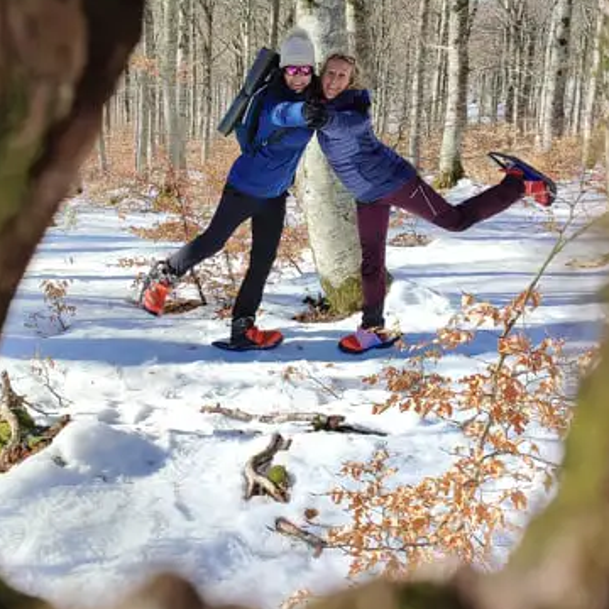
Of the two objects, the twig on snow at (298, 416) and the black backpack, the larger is the twig on snow.
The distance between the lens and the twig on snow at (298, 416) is 4.24 m.
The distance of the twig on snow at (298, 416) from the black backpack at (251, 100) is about 1.67 m.
